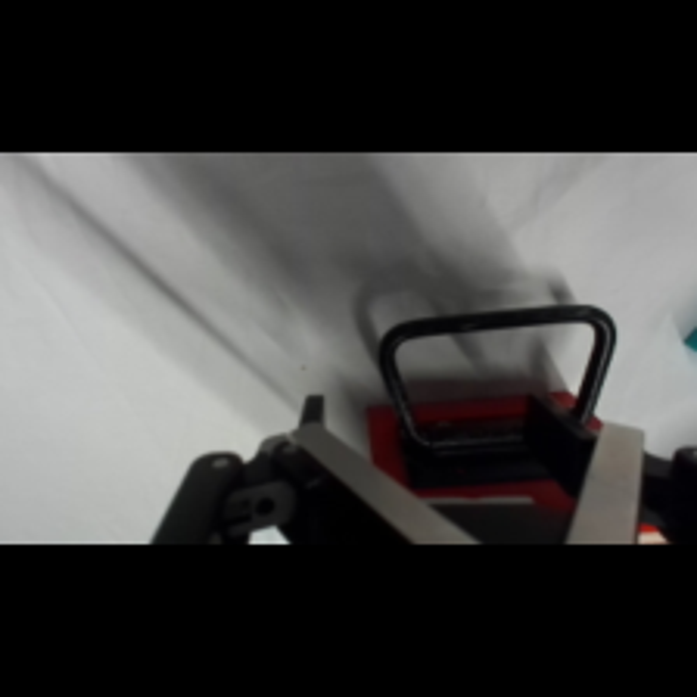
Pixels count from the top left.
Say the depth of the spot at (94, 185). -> 15.4 cm
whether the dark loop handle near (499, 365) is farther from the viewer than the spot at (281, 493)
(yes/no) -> Yes
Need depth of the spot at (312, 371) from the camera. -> 20.2 cm
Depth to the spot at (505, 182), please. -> 15.8 cm
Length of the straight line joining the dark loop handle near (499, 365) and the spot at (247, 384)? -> 13.7 cm
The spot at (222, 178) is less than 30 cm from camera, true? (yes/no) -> Yes
